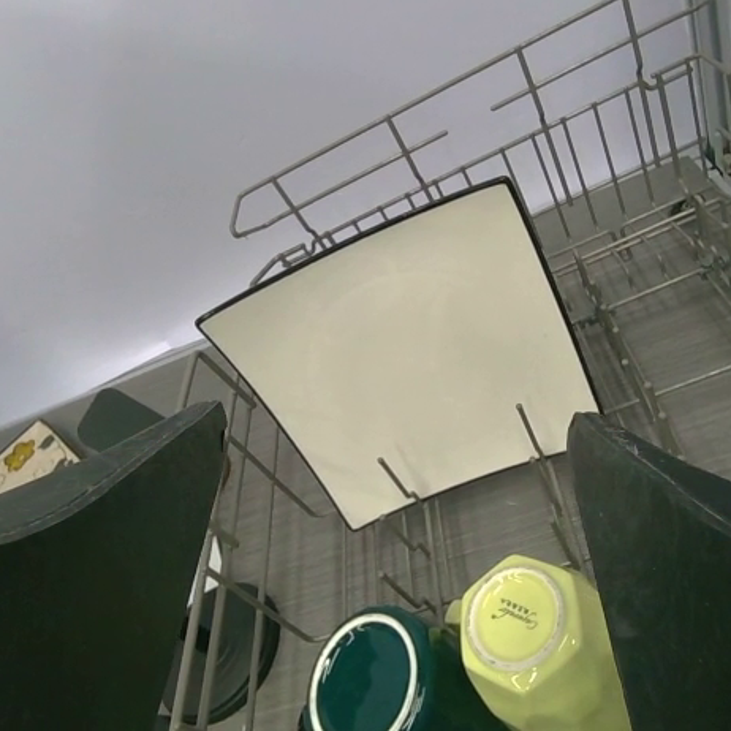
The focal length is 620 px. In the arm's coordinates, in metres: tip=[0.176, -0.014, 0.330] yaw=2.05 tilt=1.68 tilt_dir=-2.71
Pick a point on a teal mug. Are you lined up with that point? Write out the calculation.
Teal mug: at (390, 674)
Going straight down, the gripper lands at: (576, 670)
Offset right in the image ≈ -0.098 m
Offset up in the image ≈ 0.019 m
Image right, in the arm's axes = (cos(yaw), sin(yaw)) = (cos(2.05), sin(2.05)) = (-0.461, 0.887)
Image up, in the arm's axes = (-sin(yaw), cos(yaw)) = (-0.887, -0.461)
Move = offset right × image right + offset up × image up = -0.098 × (-0.461, 0.887) + 0.019 × (-0.887, -0.461) = (0.028, -0.096) m
Target = tip + move = (0.176, -0.014) + (0.028, -0.096) = (0.204, -0.110) m
Distance to move = √(0.028² + (-0.096)²) = 0.100 m
Lined up (within 0.02 m)? 0.100 ≥ 0.02, so no
